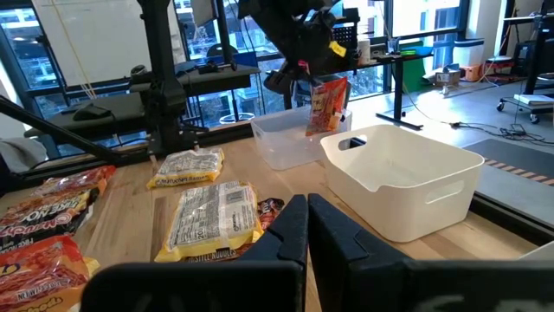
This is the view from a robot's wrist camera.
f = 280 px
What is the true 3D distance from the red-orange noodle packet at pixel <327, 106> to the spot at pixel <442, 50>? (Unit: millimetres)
Best guess: 5181 millimetres.
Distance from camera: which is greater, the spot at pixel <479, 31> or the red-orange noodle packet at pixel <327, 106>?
Looks like the spot at pixel <479, 31>.
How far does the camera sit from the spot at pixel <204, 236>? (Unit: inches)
It's about 11.7 inches away.
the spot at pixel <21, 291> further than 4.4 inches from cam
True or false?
true
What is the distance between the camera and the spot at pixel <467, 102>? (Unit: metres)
Roughly 3.644 metres.
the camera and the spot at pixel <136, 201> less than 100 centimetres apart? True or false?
true
